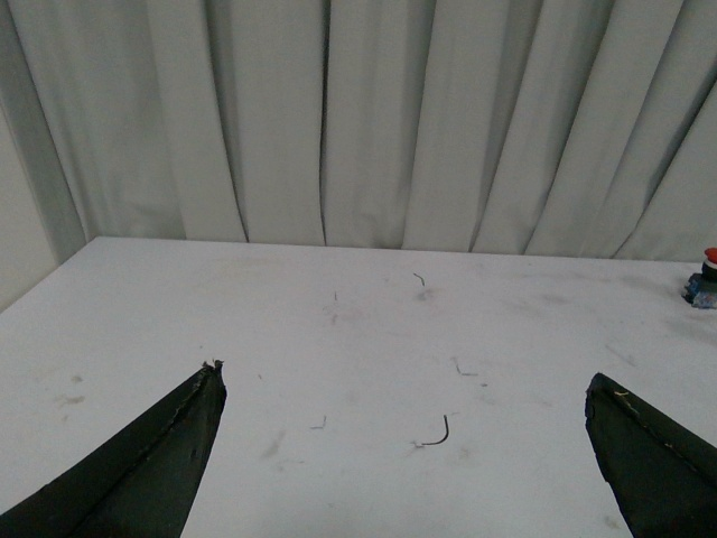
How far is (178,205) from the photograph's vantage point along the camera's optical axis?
0.680 m

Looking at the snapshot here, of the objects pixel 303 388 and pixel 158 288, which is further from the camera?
pixel 158 288

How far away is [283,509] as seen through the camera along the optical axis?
1.109 ft

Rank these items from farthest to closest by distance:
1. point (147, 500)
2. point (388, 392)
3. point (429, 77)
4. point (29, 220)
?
point (29, 220) → point (429, 77) → point (388, 392) → point (147, 500)

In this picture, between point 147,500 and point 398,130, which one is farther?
point 398,130

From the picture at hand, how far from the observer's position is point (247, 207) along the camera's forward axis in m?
0.663

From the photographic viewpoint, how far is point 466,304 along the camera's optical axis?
0.587 meters

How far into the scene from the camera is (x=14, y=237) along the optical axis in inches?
22.00

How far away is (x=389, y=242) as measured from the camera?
70.0 cm

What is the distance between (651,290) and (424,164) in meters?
0.372

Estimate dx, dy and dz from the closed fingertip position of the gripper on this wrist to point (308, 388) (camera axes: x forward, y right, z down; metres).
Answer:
(0.346, -0.059, 0.092)

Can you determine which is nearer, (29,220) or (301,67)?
(301,67)

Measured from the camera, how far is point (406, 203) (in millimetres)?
654

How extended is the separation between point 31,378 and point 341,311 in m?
0.335

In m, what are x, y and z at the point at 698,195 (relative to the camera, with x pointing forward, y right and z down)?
(0.624, 0.478, -0.112)

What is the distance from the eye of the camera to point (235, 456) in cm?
37.6

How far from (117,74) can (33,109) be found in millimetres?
122

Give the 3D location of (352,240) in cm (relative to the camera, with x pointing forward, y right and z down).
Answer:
(70.0, -1.1, -5.4)

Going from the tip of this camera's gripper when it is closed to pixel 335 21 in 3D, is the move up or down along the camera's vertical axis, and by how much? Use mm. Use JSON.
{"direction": "up", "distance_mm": 309}

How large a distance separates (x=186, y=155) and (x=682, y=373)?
66.2 cm

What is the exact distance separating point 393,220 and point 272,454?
1.303ft

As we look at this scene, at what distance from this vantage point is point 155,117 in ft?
1.955

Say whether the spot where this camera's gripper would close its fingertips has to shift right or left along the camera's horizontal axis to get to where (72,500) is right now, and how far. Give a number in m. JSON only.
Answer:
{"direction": "left", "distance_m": 0.049}

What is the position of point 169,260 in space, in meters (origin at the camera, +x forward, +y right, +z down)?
(0.656, -0.279, -0.021)

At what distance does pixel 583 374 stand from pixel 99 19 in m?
0.685

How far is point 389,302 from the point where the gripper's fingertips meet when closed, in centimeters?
48.4

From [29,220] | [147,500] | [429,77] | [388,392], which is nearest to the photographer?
[147,500]
